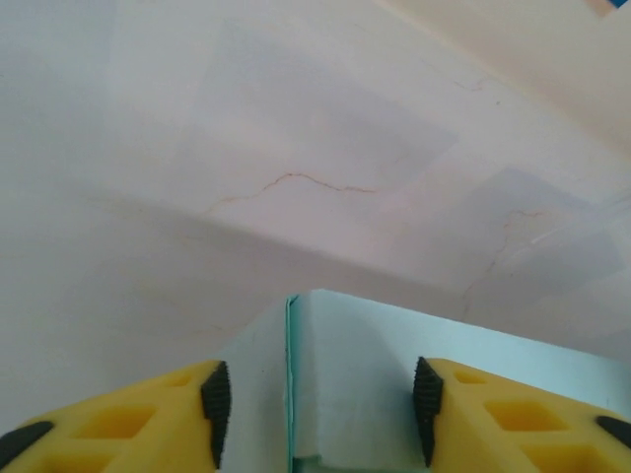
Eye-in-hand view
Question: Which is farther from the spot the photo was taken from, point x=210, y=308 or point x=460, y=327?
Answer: Point x=210, y=308.

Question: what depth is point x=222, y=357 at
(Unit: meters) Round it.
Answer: 0.17 meters.

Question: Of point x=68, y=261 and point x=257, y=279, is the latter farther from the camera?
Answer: Yes.

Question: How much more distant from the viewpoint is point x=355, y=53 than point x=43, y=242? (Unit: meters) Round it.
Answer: 0.20 meters.

